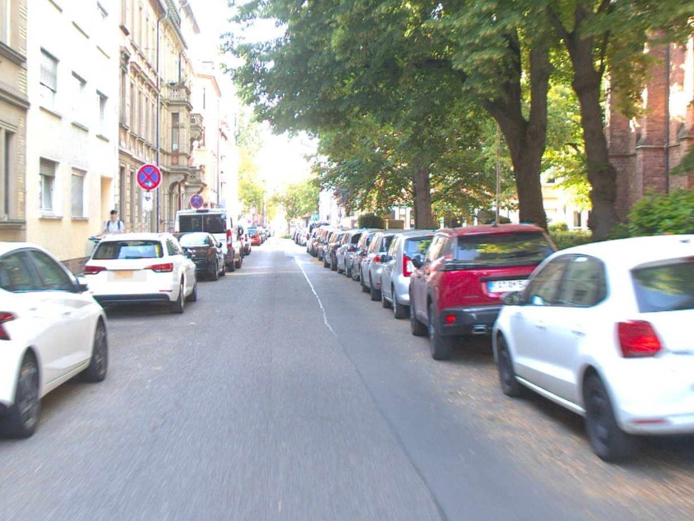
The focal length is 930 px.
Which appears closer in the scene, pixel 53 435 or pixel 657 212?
pixel 53 435

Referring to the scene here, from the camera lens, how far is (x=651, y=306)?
6324 mm

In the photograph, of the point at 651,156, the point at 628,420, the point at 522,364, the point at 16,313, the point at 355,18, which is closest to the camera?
the point at 628,420

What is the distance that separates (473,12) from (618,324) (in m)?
11.1

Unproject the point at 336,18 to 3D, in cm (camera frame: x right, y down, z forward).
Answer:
(-21, -479, 1923)

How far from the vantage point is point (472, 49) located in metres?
16.9

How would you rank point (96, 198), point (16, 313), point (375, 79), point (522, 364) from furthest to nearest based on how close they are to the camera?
point (96, 198) > point (375, 79) > point (522, 364) > point (16, 313)

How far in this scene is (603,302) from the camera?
6.88 m

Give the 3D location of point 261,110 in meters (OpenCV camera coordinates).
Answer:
(-2.69, -4.47, 28.89)

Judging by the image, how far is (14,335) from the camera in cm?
677

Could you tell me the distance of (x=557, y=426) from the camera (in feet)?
25.6

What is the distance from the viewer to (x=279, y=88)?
95.6ft

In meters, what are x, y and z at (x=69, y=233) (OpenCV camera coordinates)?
(-7.94, -0.73, 26.30)

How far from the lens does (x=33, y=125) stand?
2247 cm

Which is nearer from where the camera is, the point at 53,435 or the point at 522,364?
the point at 53,435

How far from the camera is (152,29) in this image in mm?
44370

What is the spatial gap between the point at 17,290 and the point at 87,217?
2281 centimetres

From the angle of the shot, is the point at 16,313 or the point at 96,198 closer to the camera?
the point at 16,313

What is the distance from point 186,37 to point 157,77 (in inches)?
604

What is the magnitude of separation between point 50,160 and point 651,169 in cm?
2972

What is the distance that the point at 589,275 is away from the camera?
23.1 feet

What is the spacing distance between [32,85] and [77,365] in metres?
15.4

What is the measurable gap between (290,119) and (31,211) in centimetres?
971
